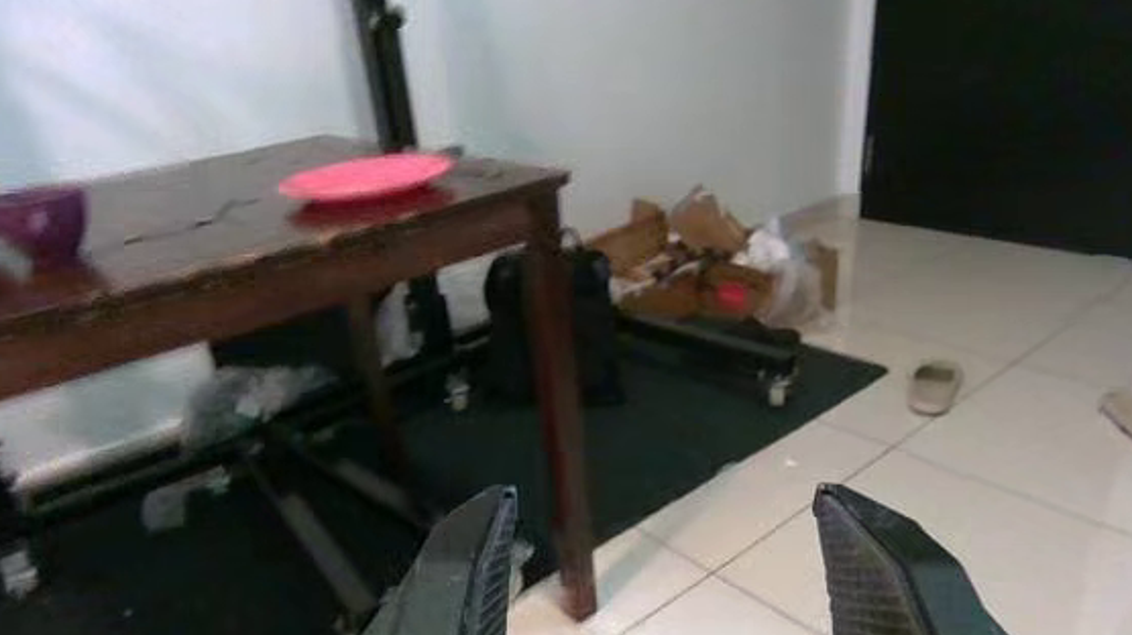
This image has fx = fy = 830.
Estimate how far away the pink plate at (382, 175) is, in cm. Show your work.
Actual size ~ 19.2 cm
Endpoints: (280, 190), (453, 166)
Size in the image = sqrt((453 - 280)**2 + (190 - 166)**2) = 175 px
Distance = focal length * actual size / size in the image = 830 * 19.2 / 175 = 91.1 cm
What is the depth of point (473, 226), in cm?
88.3
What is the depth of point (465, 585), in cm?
8.4
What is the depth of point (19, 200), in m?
0.769
